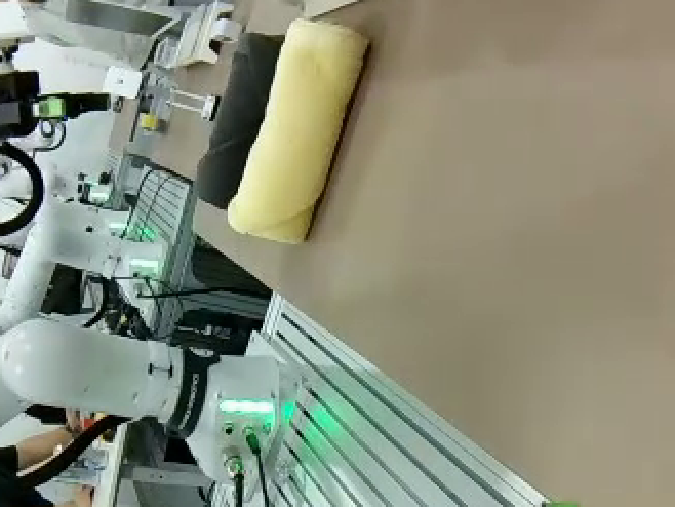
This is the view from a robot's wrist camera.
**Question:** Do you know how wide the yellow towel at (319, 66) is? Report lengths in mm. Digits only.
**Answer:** 68

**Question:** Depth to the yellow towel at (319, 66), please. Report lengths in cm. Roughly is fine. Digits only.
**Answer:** 64

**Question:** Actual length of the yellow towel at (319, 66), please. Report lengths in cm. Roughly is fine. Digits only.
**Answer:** 21

